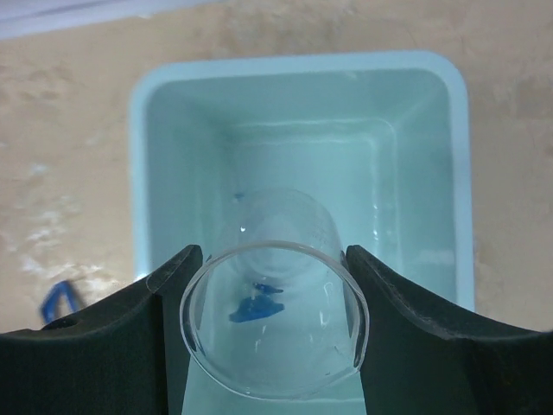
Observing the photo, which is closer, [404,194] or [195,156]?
[195,156]

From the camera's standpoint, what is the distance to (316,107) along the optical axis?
306 mm

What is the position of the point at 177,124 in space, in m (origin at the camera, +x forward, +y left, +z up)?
(0.278, 0.073, 0.061)

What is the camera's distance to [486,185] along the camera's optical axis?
373 millimetres

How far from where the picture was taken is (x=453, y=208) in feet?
0.80

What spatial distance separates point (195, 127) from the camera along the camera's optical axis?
0.31 meters

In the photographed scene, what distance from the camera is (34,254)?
1.287ft

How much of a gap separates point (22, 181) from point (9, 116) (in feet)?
0.23

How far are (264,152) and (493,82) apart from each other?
0.24 metres

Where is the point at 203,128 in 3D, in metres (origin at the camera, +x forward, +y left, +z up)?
(0.322, 0.062, 0.067)

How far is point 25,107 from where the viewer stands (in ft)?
1.29

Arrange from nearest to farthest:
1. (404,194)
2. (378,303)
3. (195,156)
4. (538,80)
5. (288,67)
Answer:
(378,303)
(288,67)
(195,156)
(404,194)
(538,80)

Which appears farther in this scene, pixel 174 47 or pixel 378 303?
pixel 174 47

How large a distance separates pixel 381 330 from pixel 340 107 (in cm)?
24.3

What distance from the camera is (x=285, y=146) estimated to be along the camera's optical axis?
0.38 m

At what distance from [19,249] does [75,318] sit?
38.9cm

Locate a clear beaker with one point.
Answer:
(276, 367)

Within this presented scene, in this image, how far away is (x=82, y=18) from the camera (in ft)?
1.28
